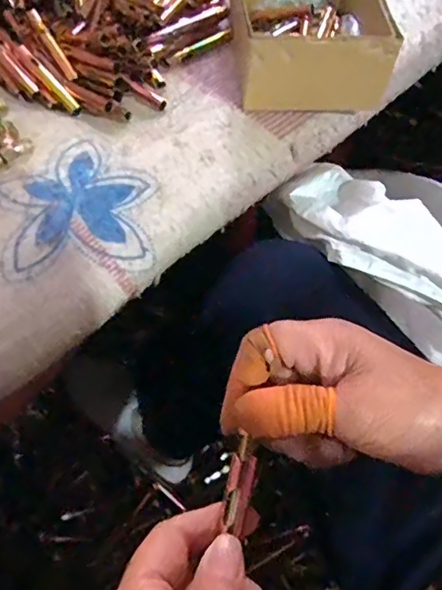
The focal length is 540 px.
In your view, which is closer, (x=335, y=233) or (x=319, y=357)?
(x=319, y=357)

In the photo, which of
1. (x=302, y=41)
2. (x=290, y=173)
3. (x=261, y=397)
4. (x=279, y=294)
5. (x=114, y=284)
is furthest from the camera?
(x=279, y=294)

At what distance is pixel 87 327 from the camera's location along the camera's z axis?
381mm

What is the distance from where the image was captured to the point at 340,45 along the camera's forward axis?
442 mm

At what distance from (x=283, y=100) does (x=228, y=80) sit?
6.1cm

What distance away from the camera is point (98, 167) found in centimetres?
42.4

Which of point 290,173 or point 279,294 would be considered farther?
point 279,294

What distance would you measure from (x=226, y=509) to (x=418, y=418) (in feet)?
0.31

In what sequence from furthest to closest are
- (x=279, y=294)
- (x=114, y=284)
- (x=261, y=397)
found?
(x=279, y=294) > (x=114, y=284) > (x=261, y=397)

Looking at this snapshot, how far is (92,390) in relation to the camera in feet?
2.57

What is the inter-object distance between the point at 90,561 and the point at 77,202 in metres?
0.48

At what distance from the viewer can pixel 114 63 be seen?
471 mm

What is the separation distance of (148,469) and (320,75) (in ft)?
1.70

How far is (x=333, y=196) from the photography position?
1.551 feet

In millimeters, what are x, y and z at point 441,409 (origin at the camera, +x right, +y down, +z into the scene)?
(96, 49, 237)

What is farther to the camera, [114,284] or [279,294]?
[279,294]

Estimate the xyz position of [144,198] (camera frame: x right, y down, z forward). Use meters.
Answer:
(-0.060, -0.076, 0.423)

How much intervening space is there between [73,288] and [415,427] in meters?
0.25

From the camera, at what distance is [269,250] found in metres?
0.69

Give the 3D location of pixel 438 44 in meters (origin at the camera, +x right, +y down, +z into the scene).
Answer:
(0.241, -0.278, 0.586)

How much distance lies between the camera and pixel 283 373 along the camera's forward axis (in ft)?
0.90

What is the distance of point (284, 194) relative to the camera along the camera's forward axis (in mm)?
482

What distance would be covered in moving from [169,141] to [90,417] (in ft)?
1.51
